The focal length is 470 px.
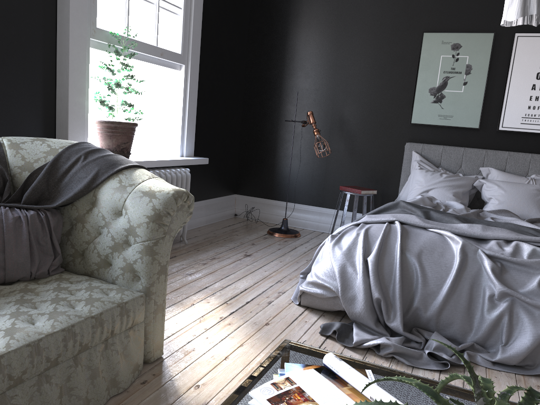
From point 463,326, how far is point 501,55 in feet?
11.9

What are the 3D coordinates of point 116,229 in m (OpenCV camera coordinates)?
(-0.81, 0.09, 2.49)

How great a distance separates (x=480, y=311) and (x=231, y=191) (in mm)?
4262

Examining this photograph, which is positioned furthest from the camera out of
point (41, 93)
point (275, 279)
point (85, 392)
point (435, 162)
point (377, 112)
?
point (377, 112)

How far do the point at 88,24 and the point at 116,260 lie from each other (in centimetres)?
227

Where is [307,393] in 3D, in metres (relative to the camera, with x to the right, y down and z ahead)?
(0.09, 0.45, 1.17)

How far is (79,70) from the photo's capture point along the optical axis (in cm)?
371

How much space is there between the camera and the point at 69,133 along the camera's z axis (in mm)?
3711

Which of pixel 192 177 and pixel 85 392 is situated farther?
pixel 192 177

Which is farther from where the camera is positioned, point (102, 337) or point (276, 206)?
point (276, 206)

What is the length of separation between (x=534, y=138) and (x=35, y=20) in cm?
506

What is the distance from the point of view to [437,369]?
8.96ft

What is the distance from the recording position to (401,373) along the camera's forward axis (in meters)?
1.52

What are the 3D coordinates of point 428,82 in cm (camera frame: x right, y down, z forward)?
(189, -154, 555)

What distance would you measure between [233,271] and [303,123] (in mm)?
2144

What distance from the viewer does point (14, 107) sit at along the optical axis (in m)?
3.40

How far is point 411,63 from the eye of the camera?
565 centimetres

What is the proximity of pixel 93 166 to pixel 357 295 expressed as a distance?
187 centimetres

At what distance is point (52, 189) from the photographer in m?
2.58

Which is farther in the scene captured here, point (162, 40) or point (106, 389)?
point (162, 40)

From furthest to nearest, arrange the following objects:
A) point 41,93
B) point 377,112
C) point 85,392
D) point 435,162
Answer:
1. point 377,112
2. point 435,162
3. point 41,93
4. point 85,392

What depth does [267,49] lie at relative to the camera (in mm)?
6359

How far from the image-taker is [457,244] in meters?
3.22
